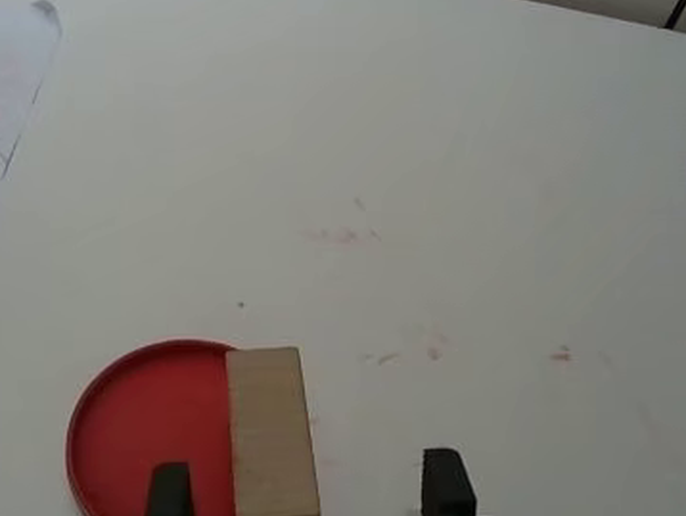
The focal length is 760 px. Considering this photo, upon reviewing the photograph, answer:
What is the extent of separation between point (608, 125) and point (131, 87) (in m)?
0.198

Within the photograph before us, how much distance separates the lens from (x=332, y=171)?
28.6cm

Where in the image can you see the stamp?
(273,451)

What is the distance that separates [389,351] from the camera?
0.252 metres

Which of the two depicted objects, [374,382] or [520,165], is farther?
[520,165]

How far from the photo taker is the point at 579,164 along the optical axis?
31.3 cm

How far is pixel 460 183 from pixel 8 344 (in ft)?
0.569

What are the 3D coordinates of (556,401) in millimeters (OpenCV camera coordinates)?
(71, 48, 255)

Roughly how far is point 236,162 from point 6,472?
13.4cm

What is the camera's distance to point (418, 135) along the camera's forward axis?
0.304m

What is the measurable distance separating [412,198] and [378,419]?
0.295ft

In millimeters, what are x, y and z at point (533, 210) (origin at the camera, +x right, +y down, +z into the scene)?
(73, -18, 296)

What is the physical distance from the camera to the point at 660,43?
36.3cm

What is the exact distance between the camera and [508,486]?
23.5 cm

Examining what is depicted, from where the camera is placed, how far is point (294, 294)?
0.841 ft

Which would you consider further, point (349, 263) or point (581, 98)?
point (581, 98)

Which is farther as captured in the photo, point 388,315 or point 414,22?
point 414,22

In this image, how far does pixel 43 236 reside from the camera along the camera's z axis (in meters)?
0.249
